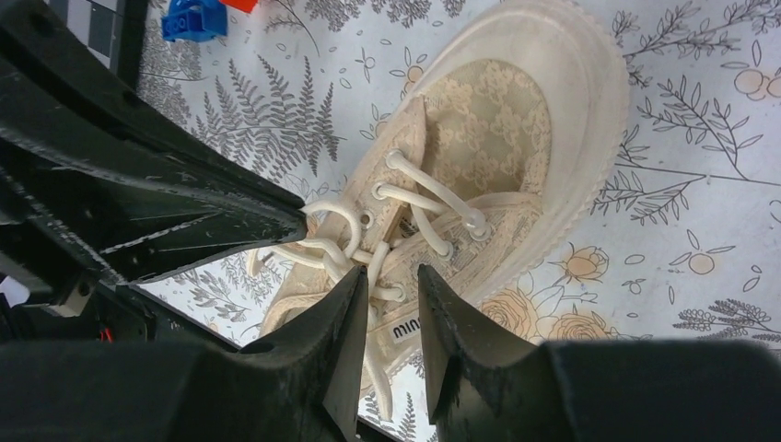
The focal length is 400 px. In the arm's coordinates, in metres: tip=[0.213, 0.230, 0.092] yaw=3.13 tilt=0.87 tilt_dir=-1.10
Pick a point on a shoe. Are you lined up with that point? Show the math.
Shoe: at (475, 181)
Where the gripper would land if lowered vertically: (427, 258)
Offset right in the image ≈ 0.014 m
Offset up in the image ≈ 0.033 m
Image right, in the arm's axes = (cos(yaw), sin(yaw)) = (cos(3.13), sin(3.13)) = (-1.000, 0.012)
Image up, in the arm's axes = (-sin(yaw), cos(yaw)) = (-0.012, -1.000)
Move = offset right × image right + offset up × image up = 0.014 × (-1.000, 0.012) + 0.033 × (-0.012, -1.000) = (-0.014, -0.033) m
New position = tip + move = (0.213, 0.230) + (-0.014, -0.033) = (0.199, 0.197) m
Distance to move = √((-0.014)² + (-0.033)²) = 0.036 m
Lined up (within 0.02 m)? 0.036 ≥ 0.02, so no
